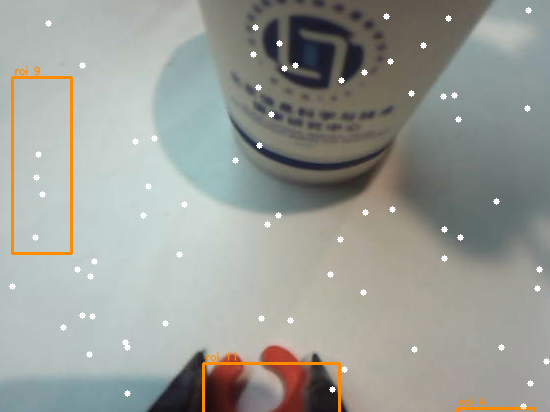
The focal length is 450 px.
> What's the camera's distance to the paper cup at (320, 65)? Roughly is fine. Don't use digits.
Seventy-seven millimetres.
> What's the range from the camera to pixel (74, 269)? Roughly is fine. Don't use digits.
One hundred nineteen millimetres.
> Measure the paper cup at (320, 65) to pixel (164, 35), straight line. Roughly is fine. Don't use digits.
Ninety-four millimetres.
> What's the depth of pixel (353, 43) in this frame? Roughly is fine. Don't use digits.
Seventy-one millimetres.
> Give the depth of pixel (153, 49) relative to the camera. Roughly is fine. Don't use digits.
One hundred fifty millimetres.
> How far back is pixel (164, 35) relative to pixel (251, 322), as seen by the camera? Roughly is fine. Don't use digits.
Thirty-nine millimetres.
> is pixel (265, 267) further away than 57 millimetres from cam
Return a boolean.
True
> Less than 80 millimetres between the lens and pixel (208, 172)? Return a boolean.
False
